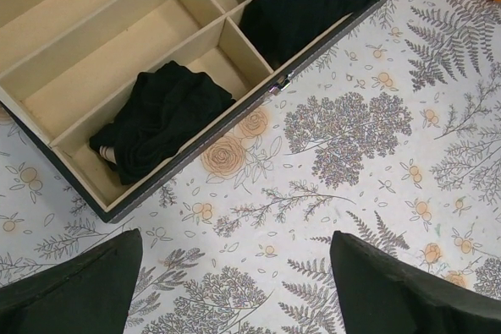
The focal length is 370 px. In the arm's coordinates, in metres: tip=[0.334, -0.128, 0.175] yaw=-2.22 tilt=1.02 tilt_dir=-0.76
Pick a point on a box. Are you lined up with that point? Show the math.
Box: pixel (57, 46)
Spot straight below the gripper: (202, 243)
Error right in the image ≈ -0.111 m
Error up in the image ≈ 0.140 m
Image right, in the arm's axes = (cos(yaw), sin(yaw)) = (cos(-2.22), sin(-2.22)) = (-0.605, -0.797)
Image up, in the arm's axes = (-sin(yaw), cos(yaw)) = (0.797, -0.605)
Move = error right · image right + error up · image up = -0.111 · (-0.605, -0.797) + 0.140 · (0.797, -0.605) = (0.179, 0.004) m
Target = tip + move = (0.334, -0.128) + (0.179, 0.004) = (0.513, -0.124) m
Length of the move = √(0.179² + 0.004²) = 0.179 m
Lined up (within 0.02 m)? 0.179 ≥ 0.02, so no
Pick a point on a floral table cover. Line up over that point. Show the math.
Floral table cover: pixel (418, 150)
Spot straight below the gripper: (202, 243)
Error right in the image ≈ 0.209 m
Error up in the image ≈ 0.092 m
Image right, in the arm's axes = (cos(yaw), sin(yaw)) = (cos(-2.22), sin(-2.22)) = (-0.605, -0.797)
Image up, in the arm's axes = (-sin(yaw), cos(yaw)) = (0.797, -0.605)
Move = error right · image right + error up · image up = 0.209 · (-0.605, -0.797) + 0.092 · (0.797, -0.605) = (-0.053, -0.222) m
Target = tip + move = (0.334, -0.128) + (-0.053, -0.222) = (0.281, -0.350) m
Length of the move = √((-0.053)² + (-0.222)²) = 0.228 m
Lined up already (within 0.02 m)? 0.228 ≥ 0.02, so no
